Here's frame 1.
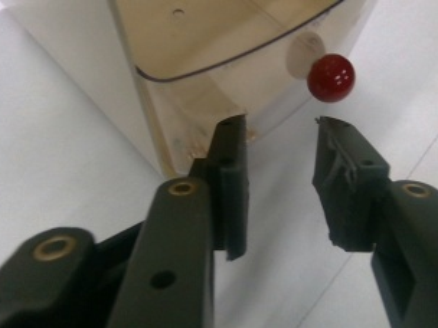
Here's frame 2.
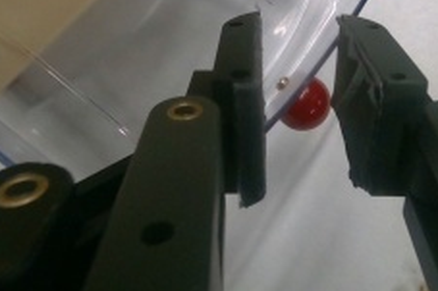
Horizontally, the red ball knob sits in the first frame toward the right.
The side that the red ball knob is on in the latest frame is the right.
